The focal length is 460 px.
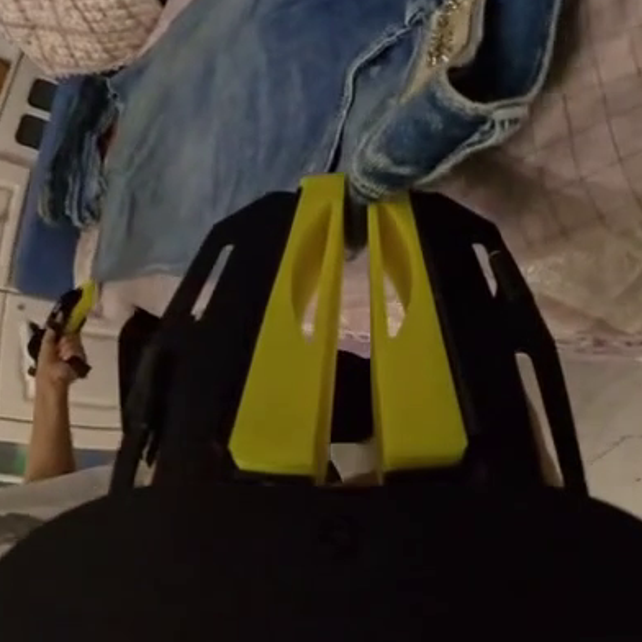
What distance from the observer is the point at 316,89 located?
394 millimetres

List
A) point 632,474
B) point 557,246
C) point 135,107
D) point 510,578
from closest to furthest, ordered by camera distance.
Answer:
point 510,578 < point 557,246 < point 632,474 < point 135,107

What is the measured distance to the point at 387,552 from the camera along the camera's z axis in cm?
5.3

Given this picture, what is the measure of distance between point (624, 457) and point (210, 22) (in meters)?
1.138

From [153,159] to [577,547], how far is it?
0.974 meters

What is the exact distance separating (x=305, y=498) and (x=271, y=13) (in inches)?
22.81

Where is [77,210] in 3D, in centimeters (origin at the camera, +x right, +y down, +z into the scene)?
(-82.1, -32.0, 141.1)

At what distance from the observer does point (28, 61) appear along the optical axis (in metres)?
1.883

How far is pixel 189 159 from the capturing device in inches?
26.08

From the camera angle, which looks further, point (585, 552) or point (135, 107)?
point (135, 107)

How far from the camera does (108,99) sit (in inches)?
52.78

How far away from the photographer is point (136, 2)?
995 millimetres

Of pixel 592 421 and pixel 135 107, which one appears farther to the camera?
pixel 135 107

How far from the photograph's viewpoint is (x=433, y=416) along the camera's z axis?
71 mm

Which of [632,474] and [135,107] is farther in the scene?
[135,107]

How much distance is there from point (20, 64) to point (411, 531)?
8.940ft

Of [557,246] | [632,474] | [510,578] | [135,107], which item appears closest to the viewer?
[510,578]

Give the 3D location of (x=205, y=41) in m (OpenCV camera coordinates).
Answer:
(-0.227, -0.491, 0.723)

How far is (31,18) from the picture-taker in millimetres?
1216

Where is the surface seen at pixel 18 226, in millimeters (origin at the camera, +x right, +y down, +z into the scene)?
(-1464, -353, 1956)

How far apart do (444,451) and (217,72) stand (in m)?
0.642

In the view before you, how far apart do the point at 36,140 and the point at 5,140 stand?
0.534ft

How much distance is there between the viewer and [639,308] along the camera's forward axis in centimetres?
24.3
